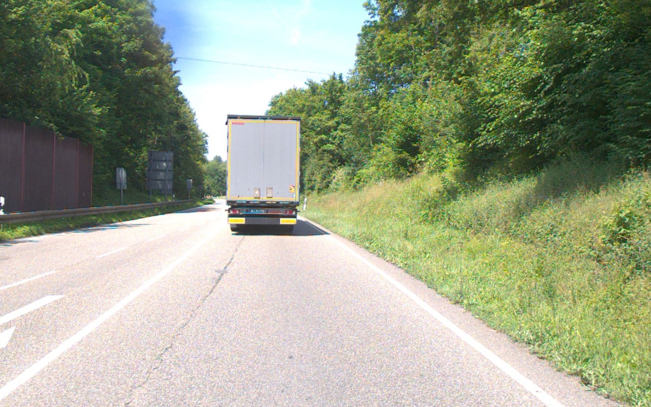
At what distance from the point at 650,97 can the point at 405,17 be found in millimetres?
8479

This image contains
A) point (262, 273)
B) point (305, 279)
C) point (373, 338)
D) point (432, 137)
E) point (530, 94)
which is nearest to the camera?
point (373, 338)

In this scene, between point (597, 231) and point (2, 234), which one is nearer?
point (597, 231)

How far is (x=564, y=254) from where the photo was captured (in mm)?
12819

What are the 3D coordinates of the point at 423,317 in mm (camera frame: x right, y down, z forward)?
(1183, 1317, 9070)

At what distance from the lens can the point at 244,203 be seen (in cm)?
2491

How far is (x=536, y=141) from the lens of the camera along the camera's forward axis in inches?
771

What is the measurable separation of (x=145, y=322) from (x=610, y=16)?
16844 millimetres

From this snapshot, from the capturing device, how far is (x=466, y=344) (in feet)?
24.5

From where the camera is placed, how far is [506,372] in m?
6.43

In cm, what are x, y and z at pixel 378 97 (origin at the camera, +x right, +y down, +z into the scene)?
(467, -903, 6585)

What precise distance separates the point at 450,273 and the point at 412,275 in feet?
2.25

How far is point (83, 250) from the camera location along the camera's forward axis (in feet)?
61.6

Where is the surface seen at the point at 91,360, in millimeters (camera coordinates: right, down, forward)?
(-2064, 1319, 6494)

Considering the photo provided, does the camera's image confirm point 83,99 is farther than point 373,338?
Yes

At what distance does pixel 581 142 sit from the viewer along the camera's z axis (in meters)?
17.6

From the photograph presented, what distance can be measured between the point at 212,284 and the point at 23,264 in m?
5.51

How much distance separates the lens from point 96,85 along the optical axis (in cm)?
4510

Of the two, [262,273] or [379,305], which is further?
[262,273]

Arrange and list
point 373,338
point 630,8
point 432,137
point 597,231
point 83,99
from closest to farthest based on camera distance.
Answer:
1. point 373,338
2. point 597,231
3. point 630,8
4. point 432,137
5. point 83,99

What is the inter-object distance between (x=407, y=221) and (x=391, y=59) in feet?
114

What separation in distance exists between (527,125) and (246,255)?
8.41 metres

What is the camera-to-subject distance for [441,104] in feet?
118
